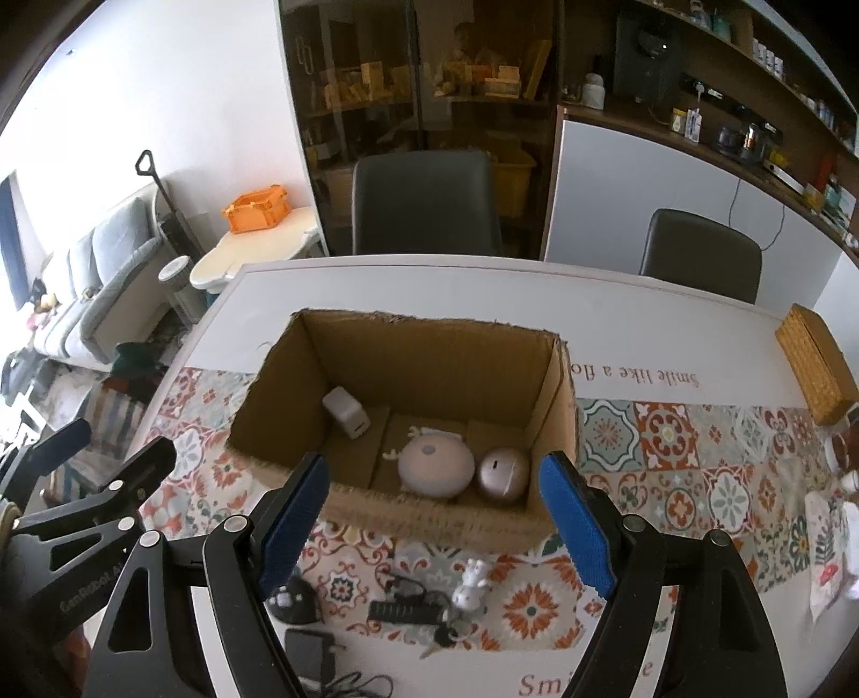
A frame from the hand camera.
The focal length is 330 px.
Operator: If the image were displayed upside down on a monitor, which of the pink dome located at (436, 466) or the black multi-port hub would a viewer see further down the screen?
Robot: the pink dome
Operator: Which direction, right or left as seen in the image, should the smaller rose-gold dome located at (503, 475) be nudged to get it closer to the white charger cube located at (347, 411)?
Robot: left
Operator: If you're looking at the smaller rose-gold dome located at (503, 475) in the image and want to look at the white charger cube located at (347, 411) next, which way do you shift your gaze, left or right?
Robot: left
